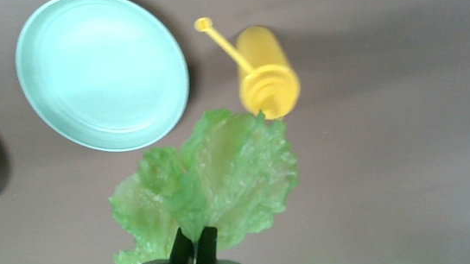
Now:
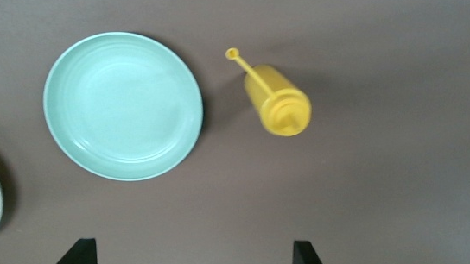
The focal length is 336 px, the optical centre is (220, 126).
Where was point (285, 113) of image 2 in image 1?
[266, 94]
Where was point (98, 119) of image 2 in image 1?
[79, 87]
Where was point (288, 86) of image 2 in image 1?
[274, 59]
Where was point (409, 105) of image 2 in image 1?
[425, 71]
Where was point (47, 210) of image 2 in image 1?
[39, 176]
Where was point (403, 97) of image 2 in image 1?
[419, 62]
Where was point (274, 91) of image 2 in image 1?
[255, 67]
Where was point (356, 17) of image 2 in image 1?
out of view
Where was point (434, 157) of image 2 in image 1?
[449, 128]
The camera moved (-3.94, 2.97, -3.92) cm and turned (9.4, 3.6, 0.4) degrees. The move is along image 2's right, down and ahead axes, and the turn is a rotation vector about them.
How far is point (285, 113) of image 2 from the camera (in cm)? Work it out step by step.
Match in image 1: (266, 94)
Lens distortion: small
Corrected for the turn = (266, 94) rotated by (-9.4, -3.6, -0.4) degrees = (244, 149)
Shift in x = 244 - 285 = -41 px
Pixels from centre = 244 - 220 = 24 px
Depth = (focal length · move right - pixels from centre · move ahead) / shift = (336 · (-3.94) - 24 · (-3.92)) / (-41) = (-1323.84 - (-94.08)) / (-41) = -1229.76 / (-41) = 30.0 cm
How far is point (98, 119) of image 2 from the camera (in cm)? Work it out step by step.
Match in image 1: (79, 87)
Lens distortion: small
Corrected for the turn = (79, 87) rotated by (-9.4, -3.6, -0.4) degrees = (54, 143)
Shift in x = 54 - 98 = -44 px
Pixels from centre = 54 - 220 = -166 px
Depth = (focal length · move right - pixels from centre · move ahead) / shift = (336 · (-3.94) - (-166) · (-3.92)) / (-44) = (-1323.84 - 650.72) / (-44) = -1974.56 / (-44) = 44.9 cm
